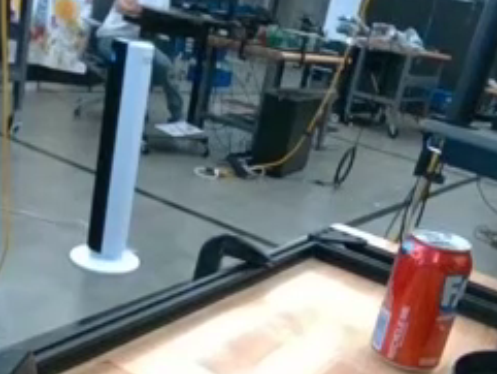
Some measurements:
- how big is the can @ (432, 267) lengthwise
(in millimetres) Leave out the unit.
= 130
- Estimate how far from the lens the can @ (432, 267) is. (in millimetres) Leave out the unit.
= 584
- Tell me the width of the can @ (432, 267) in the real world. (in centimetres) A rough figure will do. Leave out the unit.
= 6
